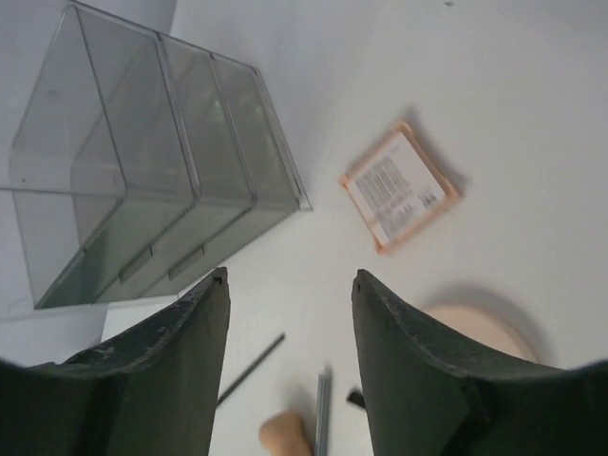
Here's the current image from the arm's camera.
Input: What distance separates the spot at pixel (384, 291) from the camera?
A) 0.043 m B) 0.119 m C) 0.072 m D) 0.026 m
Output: B
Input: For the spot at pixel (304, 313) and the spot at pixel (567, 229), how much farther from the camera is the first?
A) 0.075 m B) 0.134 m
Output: B
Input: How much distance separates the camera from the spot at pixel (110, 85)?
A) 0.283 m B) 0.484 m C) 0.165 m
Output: A
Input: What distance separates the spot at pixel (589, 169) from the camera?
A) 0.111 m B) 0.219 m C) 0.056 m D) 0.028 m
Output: B
